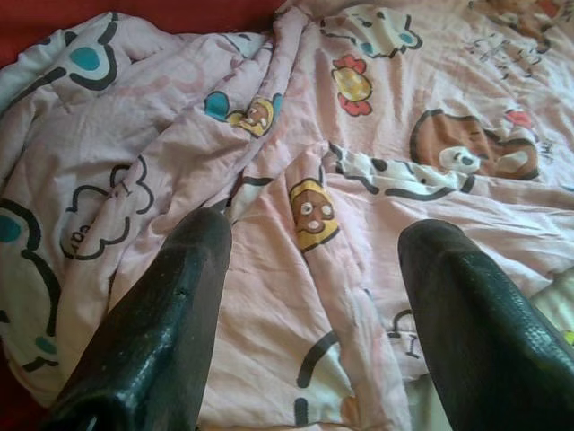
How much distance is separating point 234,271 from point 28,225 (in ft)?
0.65

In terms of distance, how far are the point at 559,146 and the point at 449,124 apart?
0.18 metres

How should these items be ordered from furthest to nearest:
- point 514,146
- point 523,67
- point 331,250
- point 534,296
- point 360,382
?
point 523,67, point 514,146, point 534,296, point 331,250, point 360,382

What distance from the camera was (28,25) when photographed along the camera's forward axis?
1.055ft

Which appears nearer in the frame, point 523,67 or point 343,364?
point 343,364

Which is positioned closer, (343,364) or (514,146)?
(343,364)

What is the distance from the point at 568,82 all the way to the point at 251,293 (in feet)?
2.39

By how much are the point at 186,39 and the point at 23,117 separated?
22.0 centimetres

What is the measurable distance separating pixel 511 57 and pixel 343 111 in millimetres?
419

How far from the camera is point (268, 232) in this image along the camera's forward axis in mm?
342

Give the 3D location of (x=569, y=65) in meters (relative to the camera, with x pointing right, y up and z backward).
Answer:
(0.553, 0.294, -0.703)

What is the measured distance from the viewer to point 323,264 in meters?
0.32

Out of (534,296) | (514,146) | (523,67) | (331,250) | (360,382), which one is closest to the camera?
(360,382)

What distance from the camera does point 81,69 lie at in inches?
13.63

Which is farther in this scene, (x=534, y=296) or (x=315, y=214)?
(x=534, y=296)

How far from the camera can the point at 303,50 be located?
0.57 m

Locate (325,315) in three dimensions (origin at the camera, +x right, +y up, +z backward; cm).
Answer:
(3.1, -8.3, -29.9)

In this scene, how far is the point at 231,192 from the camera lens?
0.40m

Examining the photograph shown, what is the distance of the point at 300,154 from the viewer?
0.41 metres

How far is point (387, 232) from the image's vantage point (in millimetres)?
393

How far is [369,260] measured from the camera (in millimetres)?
364

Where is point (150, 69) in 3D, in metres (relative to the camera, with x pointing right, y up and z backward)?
(-0.147, 0.156, -0.386)
